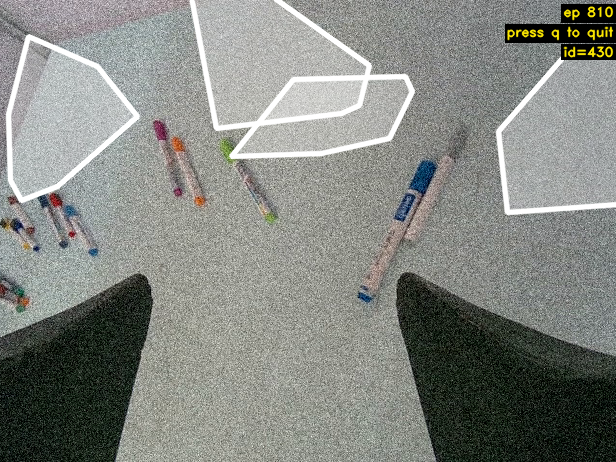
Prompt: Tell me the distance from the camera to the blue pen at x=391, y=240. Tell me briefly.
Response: Roughly 388 mm from the viewpoint.

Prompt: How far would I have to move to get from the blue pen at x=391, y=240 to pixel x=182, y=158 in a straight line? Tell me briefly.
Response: Estimated: 311 mm.

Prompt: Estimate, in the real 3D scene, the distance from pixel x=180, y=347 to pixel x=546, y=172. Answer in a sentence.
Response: The distance is about 405 mm.

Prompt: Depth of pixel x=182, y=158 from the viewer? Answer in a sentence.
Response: I'd say 548 mm.

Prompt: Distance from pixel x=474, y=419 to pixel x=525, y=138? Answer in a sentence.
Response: The distance is about 346 mm.

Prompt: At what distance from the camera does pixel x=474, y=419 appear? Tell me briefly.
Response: About 96 mm from the camera.

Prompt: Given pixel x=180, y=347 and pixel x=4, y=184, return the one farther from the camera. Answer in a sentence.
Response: I'd go with pixel x=4, y=184.

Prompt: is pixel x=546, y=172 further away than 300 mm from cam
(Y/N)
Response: Y

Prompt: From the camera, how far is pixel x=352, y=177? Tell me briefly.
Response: Looks like 440 mm.

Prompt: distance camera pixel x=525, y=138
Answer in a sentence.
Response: The depth is 380 mm.

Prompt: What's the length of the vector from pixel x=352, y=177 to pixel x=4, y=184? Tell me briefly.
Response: Around 705 mm, point to point.

